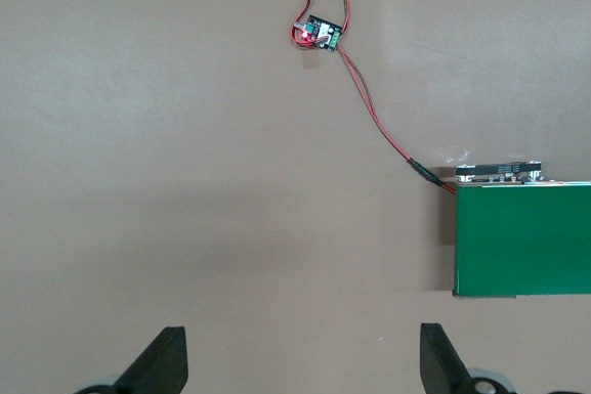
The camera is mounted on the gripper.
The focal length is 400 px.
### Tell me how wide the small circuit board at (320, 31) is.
3.5 cm

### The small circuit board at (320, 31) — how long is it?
5.2 cm

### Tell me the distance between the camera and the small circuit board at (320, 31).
53.9 cm

